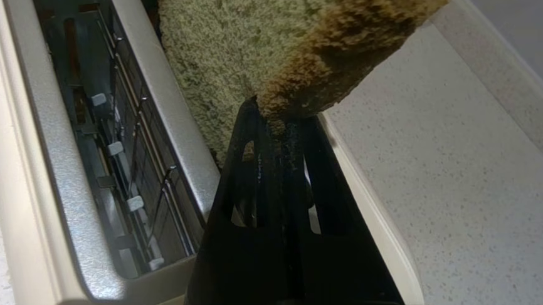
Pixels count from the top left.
(1) Who's closer to the camera, the surface at [444, 176] or the surface at [491, 31]?
Solution: surface at [444, 176]
(2) Is the camera more than 23 cm away from the surface at [538, 198]? Yes or no?
Solution: yes
(3) Which has the lower depth value, the surface at [394, 66] or the surface at [521, 239]?
Solution: surface at [521, 239]
(4) Quick one: depth of the surface at [447, 234], in centimeters? A rough figure will do. Leave out the unit.
Solution: 37
(5) The surface at [469, 195] — depth, in centimeters? A rough figure will do. Leave out the unit.
Solution: 40
